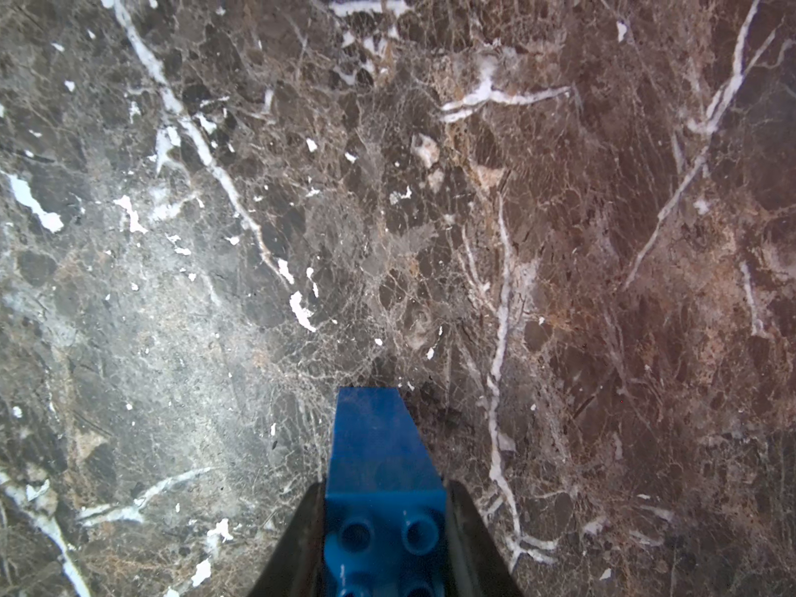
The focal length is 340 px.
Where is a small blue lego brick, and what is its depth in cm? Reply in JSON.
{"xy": [386, 548], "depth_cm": 8.5}
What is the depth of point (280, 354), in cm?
17.6
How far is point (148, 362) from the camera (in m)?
0.171
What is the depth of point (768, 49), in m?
0.187
